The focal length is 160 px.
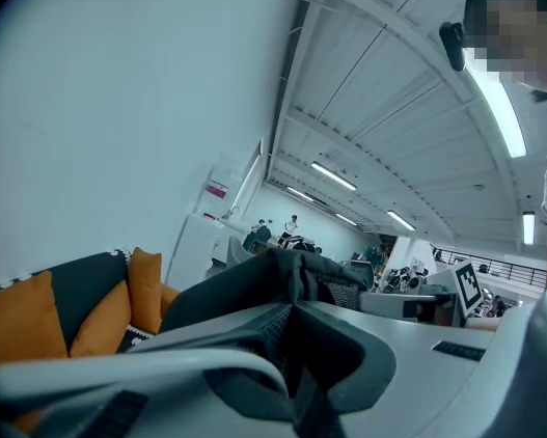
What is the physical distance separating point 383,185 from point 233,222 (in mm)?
3253

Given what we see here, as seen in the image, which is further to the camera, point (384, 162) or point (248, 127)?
point (384, 162)

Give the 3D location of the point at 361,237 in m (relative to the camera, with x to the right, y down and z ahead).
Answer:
(3.019, 0.614, 4.849)

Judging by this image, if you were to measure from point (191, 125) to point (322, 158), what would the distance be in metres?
3.220

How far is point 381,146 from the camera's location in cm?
206.5

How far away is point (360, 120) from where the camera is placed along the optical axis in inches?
72.54

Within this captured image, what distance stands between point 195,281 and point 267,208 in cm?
402.8

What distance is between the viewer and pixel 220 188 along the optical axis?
1.239 metres

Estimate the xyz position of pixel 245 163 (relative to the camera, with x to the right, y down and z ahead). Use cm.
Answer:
(-43.1, -84.3, 231.8)

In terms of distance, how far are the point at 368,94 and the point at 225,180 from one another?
1893 mm

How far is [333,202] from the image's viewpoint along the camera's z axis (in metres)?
4.717

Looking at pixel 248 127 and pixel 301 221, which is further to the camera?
pixel 301 221

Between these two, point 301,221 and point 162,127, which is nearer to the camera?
point 162,127

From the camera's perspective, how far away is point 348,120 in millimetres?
1979

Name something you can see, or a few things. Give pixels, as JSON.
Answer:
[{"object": "backpack", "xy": [258, 282]}]

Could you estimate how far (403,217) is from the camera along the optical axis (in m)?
3.642

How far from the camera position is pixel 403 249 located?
12.792ft

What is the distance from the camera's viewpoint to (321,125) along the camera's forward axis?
232.3cm
